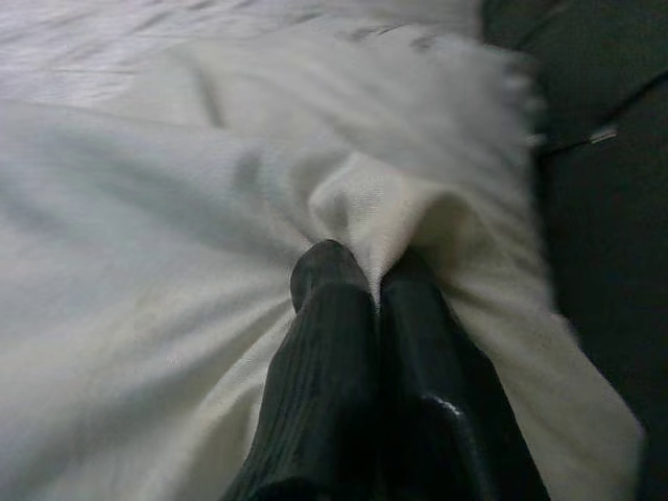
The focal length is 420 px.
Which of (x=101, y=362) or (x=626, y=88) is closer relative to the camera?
(x=101, y=362)

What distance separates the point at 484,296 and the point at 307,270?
0.04 metres

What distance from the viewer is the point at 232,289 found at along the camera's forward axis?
0.10 m

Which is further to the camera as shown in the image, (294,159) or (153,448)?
(294,159)

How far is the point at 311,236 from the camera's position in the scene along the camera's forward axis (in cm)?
10.4

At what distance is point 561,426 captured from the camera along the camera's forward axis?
91 millimetres

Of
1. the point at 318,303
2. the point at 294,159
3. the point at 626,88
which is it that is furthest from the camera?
the point at 626,88

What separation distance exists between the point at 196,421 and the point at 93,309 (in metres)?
0.04

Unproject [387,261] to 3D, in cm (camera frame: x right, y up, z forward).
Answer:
(1.0, -0.3, 8.0)

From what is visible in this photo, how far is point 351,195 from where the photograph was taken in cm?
9.8

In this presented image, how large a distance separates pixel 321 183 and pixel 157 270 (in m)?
0.05

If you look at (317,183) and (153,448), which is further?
(317,183)

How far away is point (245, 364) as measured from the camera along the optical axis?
0.09 m

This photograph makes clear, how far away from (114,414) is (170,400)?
0.01 m

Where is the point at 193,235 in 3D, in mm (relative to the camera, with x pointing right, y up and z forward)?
(-37, 3, 110)

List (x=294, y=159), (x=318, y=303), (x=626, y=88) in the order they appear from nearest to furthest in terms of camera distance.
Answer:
(x=318, y=303) < (x=294, y=159) < (x=626, y=88)

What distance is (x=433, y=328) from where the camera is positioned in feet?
0.21

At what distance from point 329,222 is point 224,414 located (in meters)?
0.05

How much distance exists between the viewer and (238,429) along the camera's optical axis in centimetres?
8.3

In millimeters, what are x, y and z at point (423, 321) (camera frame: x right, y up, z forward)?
(14, -12, 67)

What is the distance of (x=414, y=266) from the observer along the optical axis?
0.257ft

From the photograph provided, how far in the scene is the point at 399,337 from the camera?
0.07m
